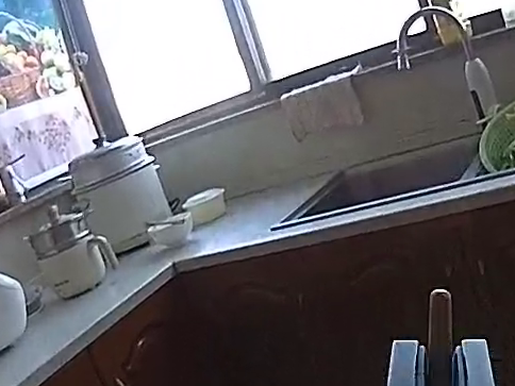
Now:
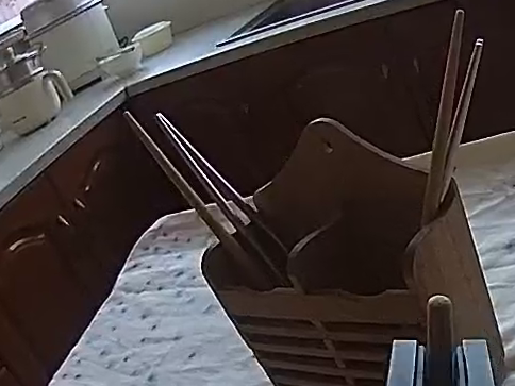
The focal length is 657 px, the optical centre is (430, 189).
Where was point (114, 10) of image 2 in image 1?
[166, 170]
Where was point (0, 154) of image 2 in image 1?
[40, 317]
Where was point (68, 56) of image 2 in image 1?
[116, 218]
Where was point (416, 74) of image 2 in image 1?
[481, 276]
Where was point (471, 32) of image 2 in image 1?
out of view
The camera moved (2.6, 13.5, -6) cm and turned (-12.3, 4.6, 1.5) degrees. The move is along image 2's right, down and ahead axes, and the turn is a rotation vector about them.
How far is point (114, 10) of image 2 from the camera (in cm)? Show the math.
In image 1: (166, 170)
Lens distortion: too large to triangulate
Depth ≈ 205.0 cm
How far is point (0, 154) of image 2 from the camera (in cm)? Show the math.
In image 1: (40, 317)
Lens distortion: too large to triangulate
Depth ≈ 136.5 cm
